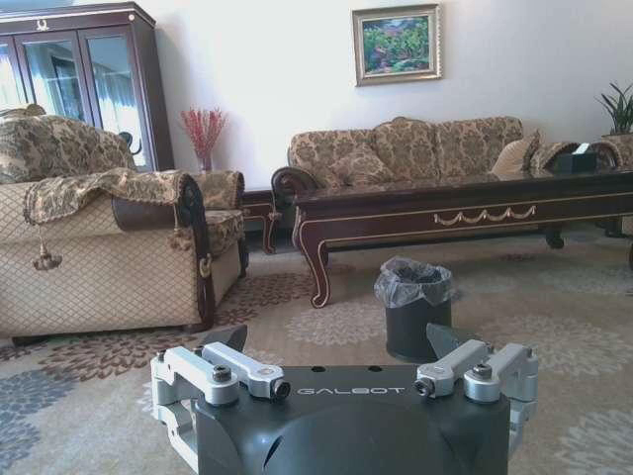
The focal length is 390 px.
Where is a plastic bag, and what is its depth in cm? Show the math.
Location: (399, 281)
Edges: (376, 282), (451, 282)
Size in pixels = 451 - 376 = 75 px
Actual size ≈ 23.9 cm
Distance = focal length * actual size / size in pixels = 390 * 23.9 / 75 = 124.3 cm
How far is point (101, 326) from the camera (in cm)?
161.1
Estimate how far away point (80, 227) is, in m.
1.43
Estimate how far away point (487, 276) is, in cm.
206.1
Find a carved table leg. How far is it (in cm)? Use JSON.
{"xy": [552, 232], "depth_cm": 246.6}
